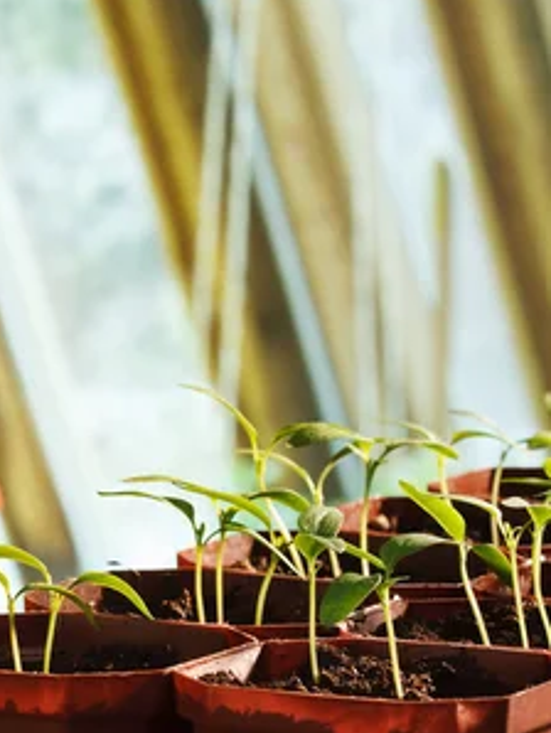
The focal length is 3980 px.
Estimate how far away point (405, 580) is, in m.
1.160
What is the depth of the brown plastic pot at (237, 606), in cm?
115.8
